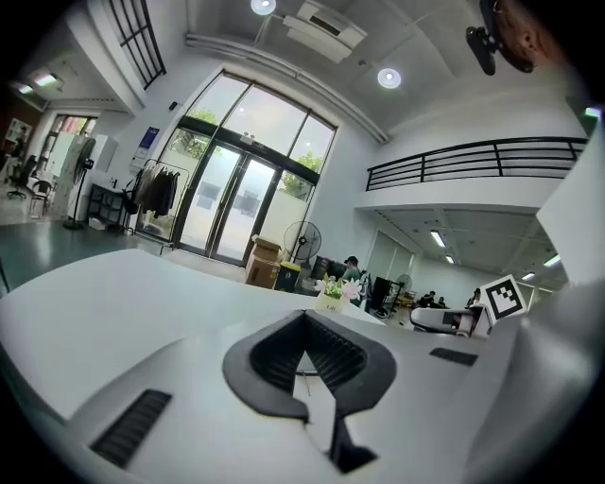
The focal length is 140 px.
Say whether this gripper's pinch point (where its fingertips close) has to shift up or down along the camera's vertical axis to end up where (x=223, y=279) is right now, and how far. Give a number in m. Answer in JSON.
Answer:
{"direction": "down", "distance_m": 0.102}

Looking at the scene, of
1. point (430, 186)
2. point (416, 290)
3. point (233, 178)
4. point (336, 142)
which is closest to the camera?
point (430, 186)

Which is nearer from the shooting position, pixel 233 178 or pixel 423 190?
pixel 423 190

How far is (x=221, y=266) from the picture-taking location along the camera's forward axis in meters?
2.608

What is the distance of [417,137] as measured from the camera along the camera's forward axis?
8.368ft

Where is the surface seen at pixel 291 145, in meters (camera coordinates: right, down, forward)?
(-0.289, -2.363, 3.084)

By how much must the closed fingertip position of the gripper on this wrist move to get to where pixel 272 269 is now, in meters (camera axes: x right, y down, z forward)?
(-0.539, 0.426, 2.304)

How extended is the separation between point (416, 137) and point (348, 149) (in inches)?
72.91

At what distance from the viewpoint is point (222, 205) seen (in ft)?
8.808

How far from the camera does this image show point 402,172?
279.7 cm

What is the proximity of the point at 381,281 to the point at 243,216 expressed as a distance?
4424 mm

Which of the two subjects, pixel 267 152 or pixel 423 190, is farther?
pixel 267 152

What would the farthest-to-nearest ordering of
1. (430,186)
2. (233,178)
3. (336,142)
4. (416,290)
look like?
(416,290)
(336,142)
(233,178)
(430,186)

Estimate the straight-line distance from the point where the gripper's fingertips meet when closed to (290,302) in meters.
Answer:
0.511

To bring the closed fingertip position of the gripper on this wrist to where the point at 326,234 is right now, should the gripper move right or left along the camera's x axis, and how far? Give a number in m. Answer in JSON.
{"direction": "right", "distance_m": 0.553}

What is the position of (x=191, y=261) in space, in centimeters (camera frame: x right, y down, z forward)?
(-201.2, 34.5, 217.9)

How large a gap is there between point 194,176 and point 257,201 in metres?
1.437

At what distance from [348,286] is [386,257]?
5.068 m

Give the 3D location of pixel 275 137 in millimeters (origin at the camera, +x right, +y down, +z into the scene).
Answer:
(-660, -2475, 2909)

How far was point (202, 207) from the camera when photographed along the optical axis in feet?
8.322

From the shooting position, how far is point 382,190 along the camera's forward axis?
3.061 m

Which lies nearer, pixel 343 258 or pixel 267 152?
pixel 267 152

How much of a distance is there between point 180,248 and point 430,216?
224.57 inches

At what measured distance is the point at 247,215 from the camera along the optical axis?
115.36 inches

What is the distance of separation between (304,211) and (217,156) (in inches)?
91.72

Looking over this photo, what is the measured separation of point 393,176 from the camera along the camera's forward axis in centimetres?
305.1

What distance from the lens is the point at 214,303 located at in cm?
36.7
